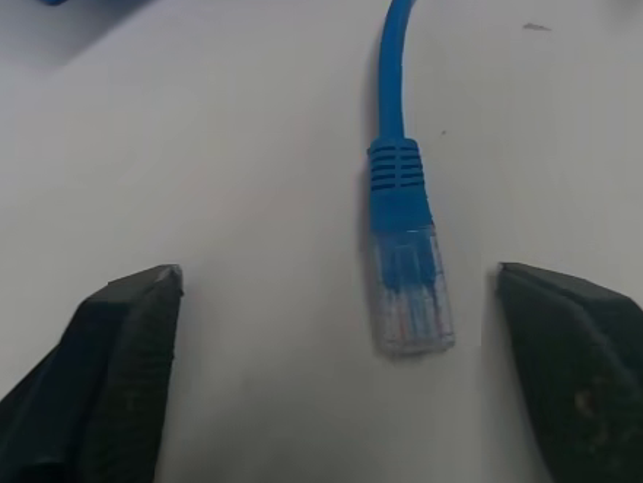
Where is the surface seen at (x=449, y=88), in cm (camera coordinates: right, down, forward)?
(2.8, -3.4, 12.8)

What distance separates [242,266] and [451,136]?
0.052m

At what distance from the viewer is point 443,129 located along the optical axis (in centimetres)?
12.2

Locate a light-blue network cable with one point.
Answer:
(390,70)

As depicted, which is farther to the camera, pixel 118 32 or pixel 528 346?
pixel 118 32

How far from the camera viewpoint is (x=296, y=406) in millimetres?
93

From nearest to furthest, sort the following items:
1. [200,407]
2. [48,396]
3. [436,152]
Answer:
[48,396] < [200,407] < [436,152]

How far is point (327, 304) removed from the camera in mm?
101

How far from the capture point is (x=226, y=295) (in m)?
0.102

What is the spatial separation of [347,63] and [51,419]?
99 mm

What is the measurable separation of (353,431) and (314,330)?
0.70 inches

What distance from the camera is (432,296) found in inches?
3.79

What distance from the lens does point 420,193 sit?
103 mm

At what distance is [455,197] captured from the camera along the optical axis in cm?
11.3

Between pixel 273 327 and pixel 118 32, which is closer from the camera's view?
pixel 273 327

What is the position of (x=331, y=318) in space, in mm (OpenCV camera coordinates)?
(2, 13, 100)

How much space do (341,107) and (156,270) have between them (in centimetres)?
5.4

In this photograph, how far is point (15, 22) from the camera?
137 mm
